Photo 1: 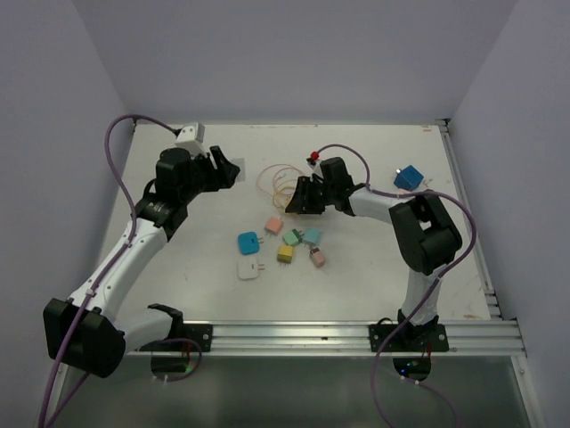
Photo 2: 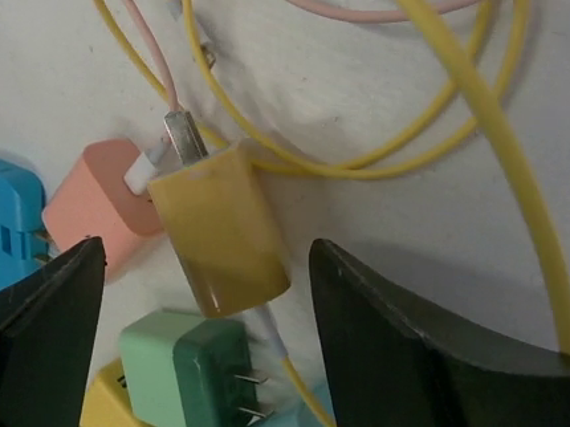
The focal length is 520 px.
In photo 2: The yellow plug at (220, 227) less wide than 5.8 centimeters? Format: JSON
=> {"result": true}
